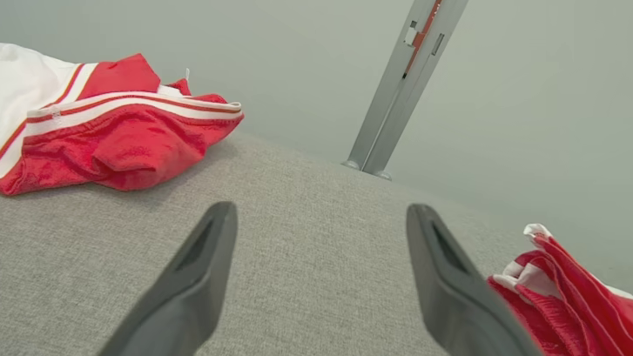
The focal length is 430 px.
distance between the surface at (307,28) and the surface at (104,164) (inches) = 19.3
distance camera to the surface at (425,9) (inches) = 26.5
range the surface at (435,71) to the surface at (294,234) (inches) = 19.7
